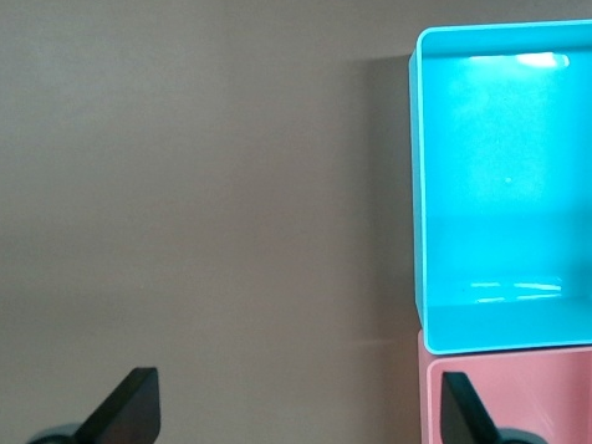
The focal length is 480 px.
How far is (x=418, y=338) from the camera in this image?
58.6cm

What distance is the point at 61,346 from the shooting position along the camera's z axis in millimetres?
613

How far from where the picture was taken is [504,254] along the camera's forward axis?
56.0 centimetres

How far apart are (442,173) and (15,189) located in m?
0.49

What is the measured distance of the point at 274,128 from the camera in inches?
21.29

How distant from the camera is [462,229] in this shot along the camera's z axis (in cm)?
55.7

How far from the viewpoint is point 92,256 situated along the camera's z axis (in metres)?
0.59

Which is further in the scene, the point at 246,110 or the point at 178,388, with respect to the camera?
the point at 178,388

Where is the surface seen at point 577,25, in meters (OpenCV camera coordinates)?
(0.258, -0.180, 0.412)

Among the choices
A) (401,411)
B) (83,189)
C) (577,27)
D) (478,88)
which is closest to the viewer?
(577,27)

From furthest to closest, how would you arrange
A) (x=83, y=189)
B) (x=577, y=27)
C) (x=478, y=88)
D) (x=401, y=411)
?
1. (x=401, y=411)
2. (x=83, y=189)
3. (x=478, y=88)
4. (x=577, y=27)

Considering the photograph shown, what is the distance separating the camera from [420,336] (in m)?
0.56

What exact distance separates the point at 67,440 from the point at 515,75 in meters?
0.54

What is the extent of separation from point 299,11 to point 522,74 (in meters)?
0.26

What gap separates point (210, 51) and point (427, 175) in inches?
10.97

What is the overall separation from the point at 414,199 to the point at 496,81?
0.535ft

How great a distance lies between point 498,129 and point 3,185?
0.57 m

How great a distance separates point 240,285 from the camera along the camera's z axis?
0.58 meters

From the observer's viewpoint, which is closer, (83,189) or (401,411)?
(83,189)

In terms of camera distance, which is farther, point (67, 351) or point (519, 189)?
point (67, 351)

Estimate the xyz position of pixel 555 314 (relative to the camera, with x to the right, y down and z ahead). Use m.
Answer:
(0.298, 0.106, 0.531)

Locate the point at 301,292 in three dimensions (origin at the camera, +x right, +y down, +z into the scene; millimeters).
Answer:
(8, 84, 581)

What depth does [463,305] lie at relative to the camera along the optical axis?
0.57 metres
